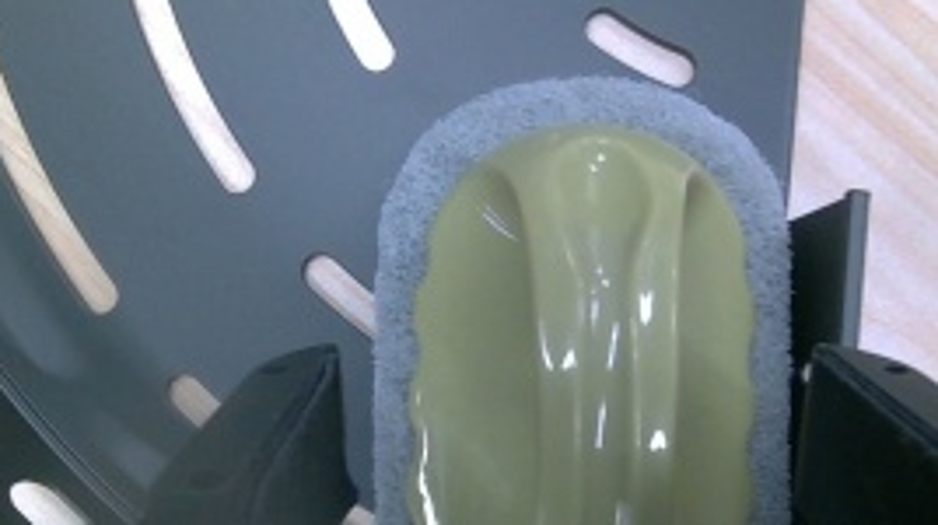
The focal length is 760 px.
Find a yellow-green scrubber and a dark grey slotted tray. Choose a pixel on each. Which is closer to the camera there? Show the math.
Yellow-green scrubber: at (582, 351), depth ~ 9.6 cm
Dark grey slotted tray: at (68, 421), depth ~ 16.7 cm
Compare the depths: 9.6 < 16.7
Answer: yellow-green scrubber
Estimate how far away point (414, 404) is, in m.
0.12
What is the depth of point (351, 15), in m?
0.17
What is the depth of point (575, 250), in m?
0.10
